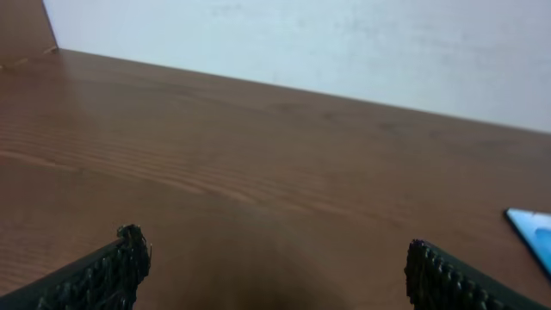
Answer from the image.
How far back from the lens is the phone @ (533, 232) in centimetres?
34.1 cm
Tell me the distance from the camera to the point at (341, 113). [centimetres]
53.7 cm
Determine the distance from the phone @ (533, 232) to the point at (341, 113). [centimetres]
32.6 cm
How far is the point at (249, 264) located from the point at (519, 85) in centimetres?
62.3 cm
distance from the point at (353, 56) to the point at (516, 139) in centimetres?
37.3 cm
Distance, the point at (68, 223) to the point at (221, 77) in centimetres?
41.0 cm
